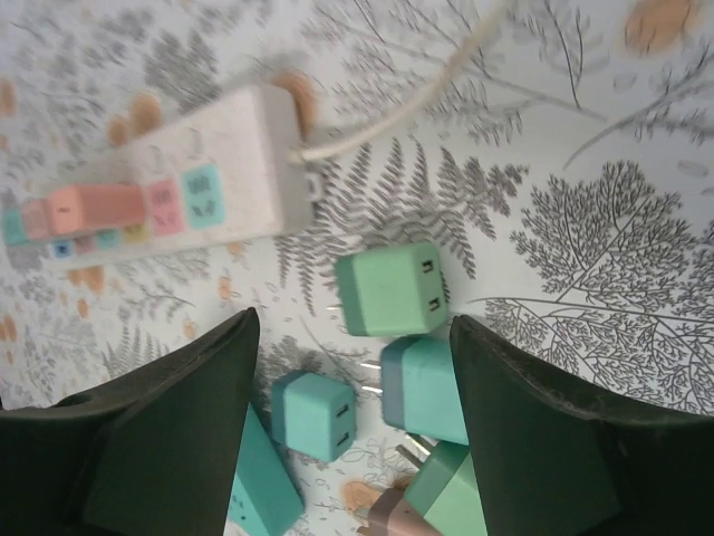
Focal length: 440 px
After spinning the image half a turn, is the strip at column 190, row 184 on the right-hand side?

Yes.

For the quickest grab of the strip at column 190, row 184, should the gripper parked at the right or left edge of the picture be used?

Left.

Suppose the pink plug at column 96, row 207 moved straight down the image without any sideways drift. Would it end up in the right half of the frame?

No.

